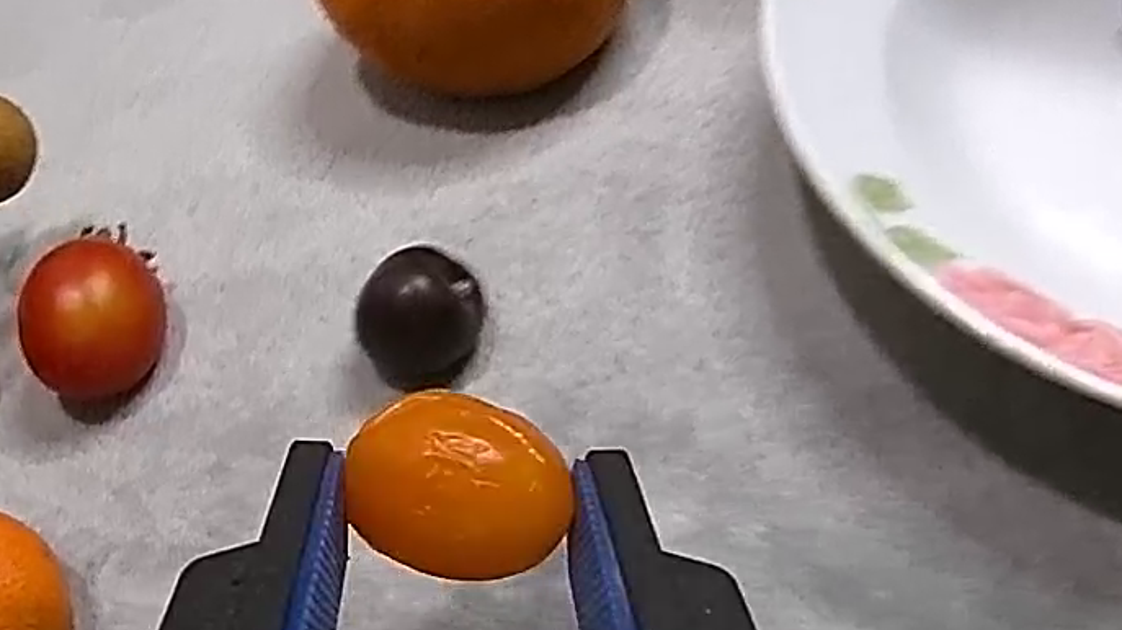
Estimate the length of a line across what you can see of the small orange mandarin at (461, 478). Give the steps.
Physical span ≈ 2.2 cm
Opposite edges: (424, 572), (491, 406)
Span in the image = √((491 - 424)² + (572 - 406)²) = 179 px
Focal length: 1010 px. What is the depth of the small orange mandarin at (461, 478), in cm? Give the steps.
Distance from the camera = focal length × physical span / span in the image = 1010 × 2.2 / 179 = 12.4 cm
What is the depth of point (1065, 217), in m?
0.167
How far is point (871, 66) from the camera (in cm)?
18.6
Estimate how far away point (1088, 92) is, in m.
0.186
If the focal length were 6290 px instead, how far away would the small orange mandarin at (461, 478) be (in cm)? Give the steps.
Distance from the camera = focal length × physical span / span in the image = 6290 × 2.2 / 179 = 77.3 cm
